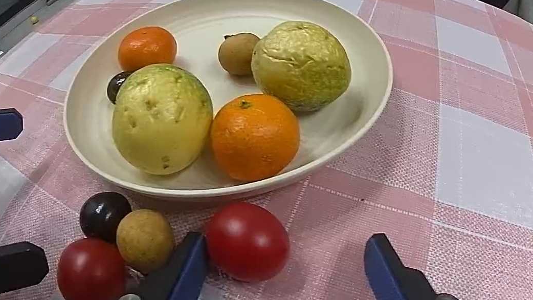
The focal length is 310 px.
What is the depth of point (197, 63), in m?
0.20
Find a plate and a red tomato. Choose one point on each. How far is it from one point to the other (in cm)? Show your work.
Plate: at (379, 96), depth ~ 15.0 cm
Red tomato: at (247, 240), depth ~ 10.4 cm
Offset in the image plane ~ 8.4 cm
Depth offset = 15.0 - 10.4 = 4.6 cm
Distance = sqrt(offset in the image plane**2 + depth offset**2) = sqrt(8.4**2 + 4.6**2) = 9.6 cm
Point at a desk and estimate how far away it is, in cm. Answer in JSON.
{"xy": [476, 168], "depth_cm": 15.2}
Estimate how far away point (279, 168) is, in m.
0.13
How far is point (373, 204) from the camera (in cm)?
14.0
